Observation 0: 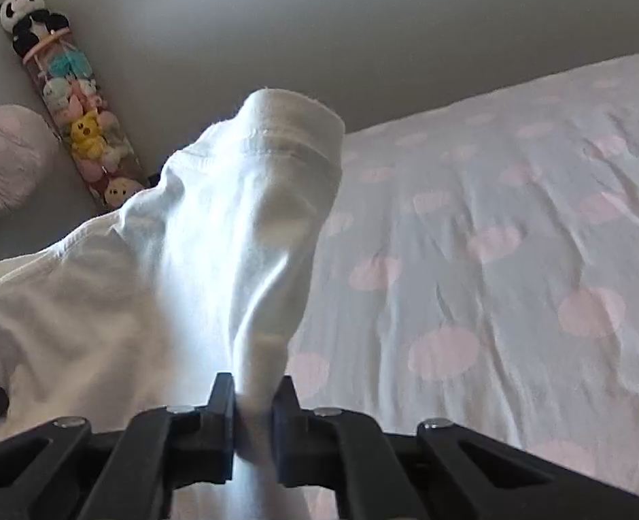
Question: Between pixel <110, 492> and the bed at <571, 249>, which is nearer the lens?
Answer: Pixel <110, 492> is closer.

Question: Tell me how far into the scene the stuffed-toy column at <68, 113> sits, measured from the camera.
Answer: I'd estimate 187.7 cm.

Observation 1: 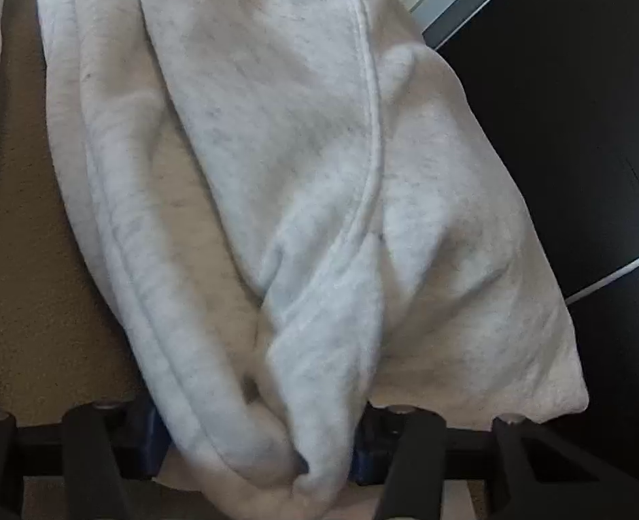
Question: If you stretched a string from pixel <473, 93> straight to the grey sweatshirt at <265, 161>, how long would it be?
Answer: Close to 133.1 cm.

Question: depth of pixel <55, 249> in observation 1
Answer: Maybe 15.5 cm.

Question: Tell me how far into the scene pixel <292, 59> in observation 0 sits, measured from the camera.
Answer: I'd estimate 184.8 cm.

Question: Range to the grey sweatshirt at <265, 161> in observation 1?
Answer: I'd say 12.8 cm.

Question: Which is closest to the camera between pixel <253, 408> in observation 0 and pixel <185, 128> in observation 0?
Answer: Going with pixel <253, 408> in observation 0.

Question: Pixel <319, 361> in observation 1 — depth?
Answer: 10.9 cm or so.

